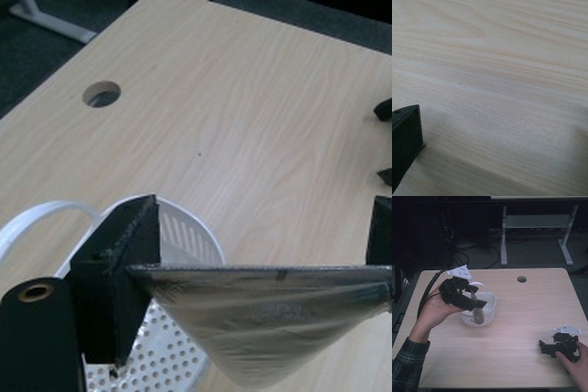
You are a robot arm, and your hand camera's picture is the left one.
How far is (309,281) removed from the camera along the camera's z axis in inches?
2.49

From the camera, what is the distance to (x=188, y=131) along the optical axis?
1.415ft

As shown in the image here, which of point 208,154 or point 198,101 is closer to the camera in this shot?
point 208,154

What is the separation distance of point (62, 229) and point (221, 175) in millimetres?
174

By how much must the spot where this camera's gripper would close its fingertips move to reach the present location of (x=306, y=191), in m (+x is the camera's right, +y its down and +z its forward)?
(0.098, -0.012, 0.262)

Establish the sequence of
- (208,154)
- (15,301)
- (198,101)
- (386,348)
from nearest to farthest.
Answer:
(15,301) → (386,348) → (208,154) → (198,101)

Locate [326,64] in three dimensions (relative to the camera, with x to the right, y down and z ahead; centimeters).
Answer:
(18.0, -18.3, 47.4)

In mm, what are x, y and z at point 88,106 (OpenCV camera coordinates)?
(-135, -114, 470)

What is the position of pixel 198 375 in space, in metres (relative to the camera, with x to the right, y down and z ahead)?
(0.002, 0.107, 0.213)

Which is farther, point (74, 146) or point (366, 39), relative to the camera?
point (366, 39)

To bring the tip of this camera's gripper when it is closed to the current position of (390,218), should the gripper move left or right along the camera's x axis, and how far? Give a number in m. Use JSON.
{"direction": "right", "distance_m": 0.030}

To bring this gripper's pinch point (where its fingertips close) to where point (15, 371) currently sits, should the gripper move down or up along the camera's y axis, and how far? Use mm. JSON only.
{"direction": "down", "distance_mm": 17}

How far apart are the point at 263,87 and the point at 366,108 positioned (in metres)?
0.13

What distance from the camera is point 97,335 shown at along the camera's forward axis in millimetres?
74

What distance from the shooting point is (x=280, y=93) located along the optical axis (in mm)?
452

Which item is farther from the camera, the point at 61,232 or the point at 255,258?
the point at 61,232

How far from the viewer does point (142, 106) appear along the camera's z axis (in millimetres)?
459

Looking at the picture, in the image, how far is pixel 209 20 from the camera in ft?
1.78

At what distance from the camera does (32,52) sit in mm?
1578

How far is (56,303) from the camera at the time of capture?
0.07 metres

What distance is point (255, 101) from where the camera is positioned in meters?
0.45

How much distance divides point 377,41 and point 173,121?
52.95 inches

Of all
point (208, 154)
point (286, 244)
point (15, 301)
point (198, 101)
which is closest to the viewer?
point (15, 301)

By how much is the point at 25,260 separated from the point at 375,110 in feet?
1.37

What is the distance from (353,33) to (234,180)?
1380 millimetres

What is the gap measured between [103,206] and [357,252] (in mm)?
264

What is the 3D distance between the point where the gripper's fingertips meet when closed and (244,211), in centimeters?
25.8
